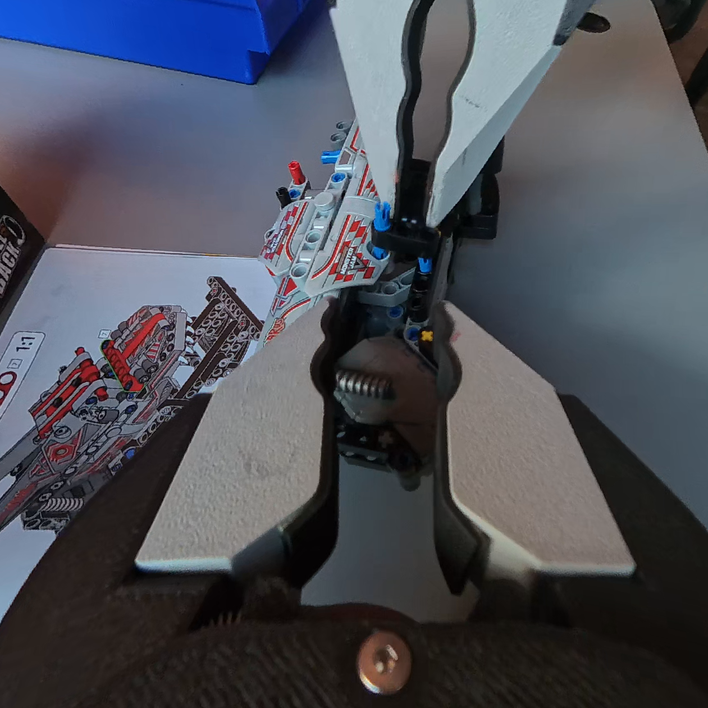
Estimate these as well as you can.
The depth of the spot at (319, 209) is 17.2 cm.
The distance between the lens and the metal spring at (363, 388) is 14.5 cm.
Measured in 3D, the distance from the spot at (470, 462) to the metal spring at (363, 388) is 7.0 cm.
Checking the spot at (379, 369) against the spot at (470, 462), the farther from the camera turns out to be the spot at (379, 369).
distance from the spot at (508, 391) to the spot at (183, 52) is roughly 33.5 cm
A straight line from the spot at (379, 369) to the spot at (319, 209) would be 6.7 cm long.
The camera's distance to the spot at (183, 52) is greater than its distance to the spot at (508, 391) by 21.8 cm.
